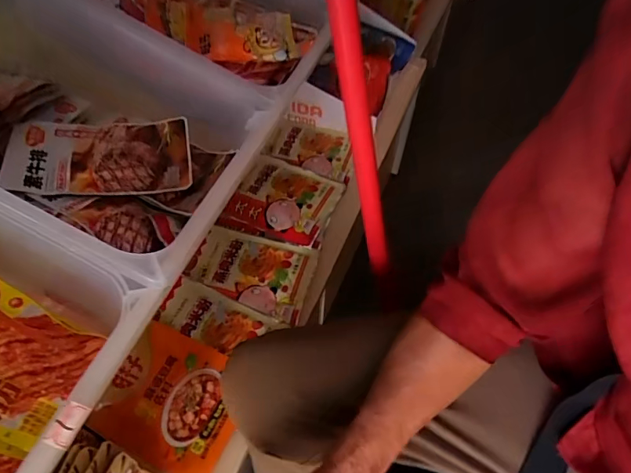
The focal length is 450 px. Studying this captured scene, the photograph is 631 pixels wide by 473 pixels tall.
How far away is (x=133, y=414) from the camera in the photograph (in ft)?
1.673

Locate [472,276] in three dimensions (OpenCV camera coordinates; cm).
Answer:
(11.9, 3.1, 34.7)

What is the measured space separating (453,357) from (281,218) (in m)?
0.389

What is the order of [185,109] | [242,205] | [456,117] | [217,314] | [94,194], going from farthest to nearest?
[456,117] → [242,205] → [217,314] → [185,109] → [94,194]

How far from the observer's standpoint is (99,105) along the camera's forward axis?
20.57 inches

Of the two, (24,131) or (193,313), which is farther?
(193,313)

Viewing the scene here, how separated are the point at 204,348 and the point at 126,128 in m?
0.287

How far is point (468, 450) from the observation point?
37.8 centimetres

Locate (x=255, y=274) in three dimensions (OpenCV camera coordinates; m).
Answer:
(-0.086, 0.055, 0.631)

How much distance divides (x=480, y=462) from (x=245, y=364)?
21.5 cm

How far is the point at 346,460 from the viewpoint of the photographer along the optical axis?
0.305 metres

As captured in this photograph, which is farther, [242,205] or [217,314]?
[242,205]

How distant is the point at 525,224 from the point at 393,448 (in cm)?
18.1

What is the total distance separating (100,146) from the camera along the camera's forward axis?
392 mm

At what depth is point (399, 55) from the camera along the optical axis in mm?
929

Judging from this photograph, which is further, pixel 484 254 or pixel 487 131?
pixel 487 131

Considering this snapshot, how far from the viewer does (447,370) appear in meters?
0.344

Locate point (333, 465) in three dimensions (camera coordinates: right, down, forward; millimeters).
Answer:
(12, 161, 307)

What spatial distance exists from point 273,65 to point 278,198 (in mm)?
260

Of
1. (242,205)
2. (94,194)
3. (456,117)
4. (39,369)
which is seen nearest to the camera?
(39,369)

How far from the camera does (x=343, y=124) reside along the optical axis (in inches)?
33.74

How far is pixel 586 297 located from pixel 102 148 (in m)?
0.413

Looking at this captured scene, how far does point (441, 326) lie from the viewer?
13.96 inches
